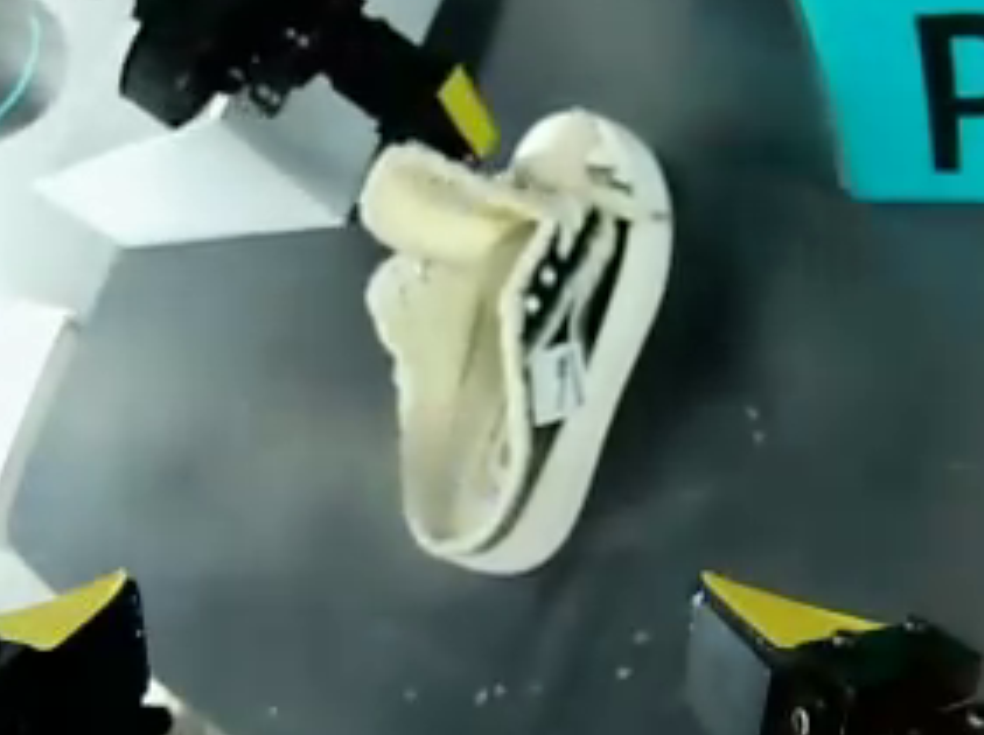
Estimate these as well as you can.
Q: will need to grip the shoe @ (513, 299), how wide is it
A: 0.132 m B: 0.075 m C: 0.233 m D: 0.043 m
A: A
